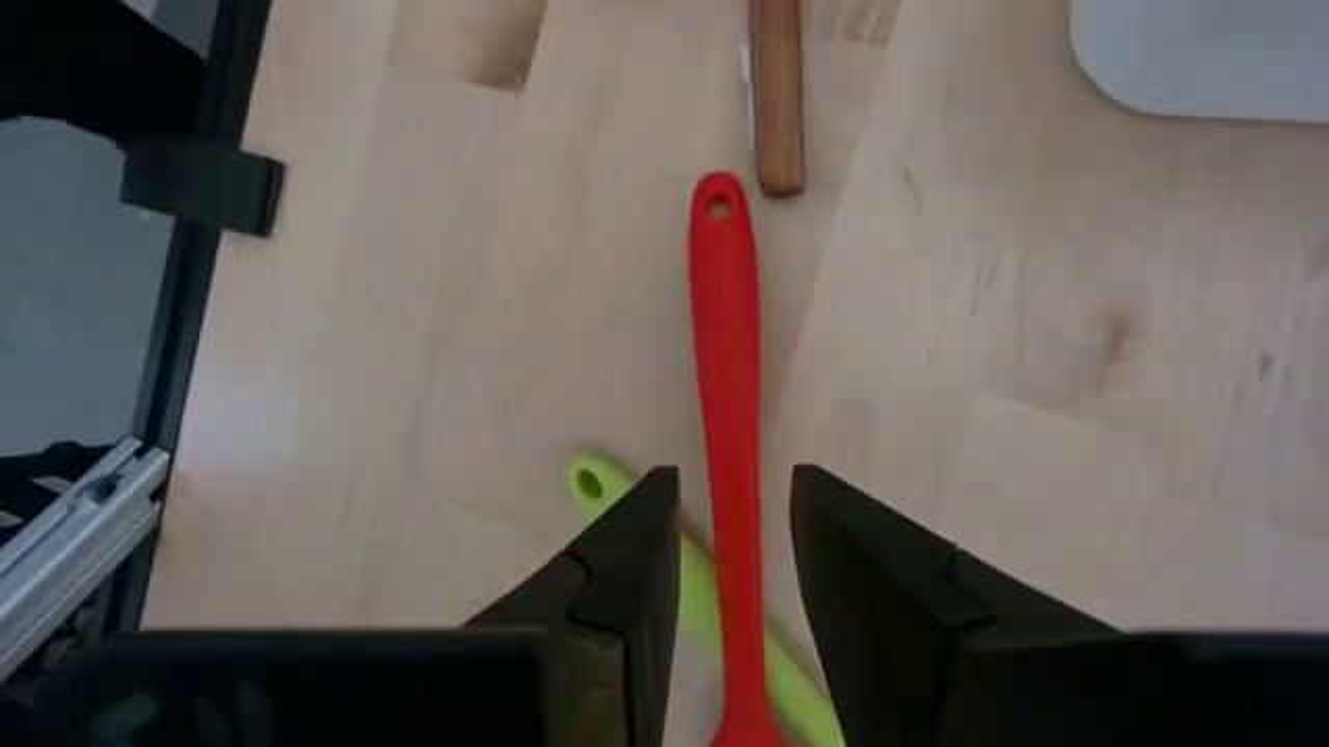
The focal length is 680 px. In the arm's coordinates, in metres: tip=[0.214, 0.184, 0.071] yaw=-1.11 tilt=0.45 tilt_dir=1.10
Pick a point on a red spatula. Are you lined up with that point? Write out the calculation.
Red spatula: at (723, 355)
Going straight down, the gripper lands at: (784, 448)
Error right in the picture ≈ -0.014 m
Error up in the picture ≈ 0.024 m
Picture right, in the arm's axes = (cos(yaw), sin(yaw)) = (cos(-1.11), sin(-1.11)) = (0.445, -0.896)
Picture up, in the arm's axes = (-sin(yaw), cos(yaw)) = (0.896, 0.445)
Move = error right * picture right + error up * picture up = -0.014 * (0.445, -0.896) + 0.024 * (0.896, 0.445) = (0.015, 0.023) m
Goal = tip + move = (0.214, 0.184) + (0.015, 0.023) = (0.229, 0.207) m
Length of the move = sqrt(0.015^2 + 0.023^2) = 0.027 m
Lined up (within 0.02 m)? 0.027 >= 0.02, so no
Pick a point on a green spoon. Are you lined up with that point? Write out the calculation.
Green spoon: at (597, 488)
Going straight down, the gripper lands at: (784, 448)
Error right in the picture ≈ -0.051 m
Error up in the picture ≈ -0.012 m
Picture right, in the arm's axes = (cos(yaw), sin(yaw)) = (cos(-1.11), sin(-1.11)) = (0.445, -0.896)
Picture up, in the arm's axes = (-sin(yaw), cos(yaw)) = (0.896, 0.445)
Move = error right * picture right + error up * picture up = -0.051 * (0.445, -0.896) + (-0.012) * (0.896, 0.445) = (-0.033, 0.040) m
Goal = tip + move = (0.214, 0.184) + (-0.033, 0.040) = (0.181, 0.224) m
Length of the move = sqrt((-0.033)^2 + 0.040^2) = 0.052 m
Lined up (within 0.02 m)? 0.052 >= 0.02, so no
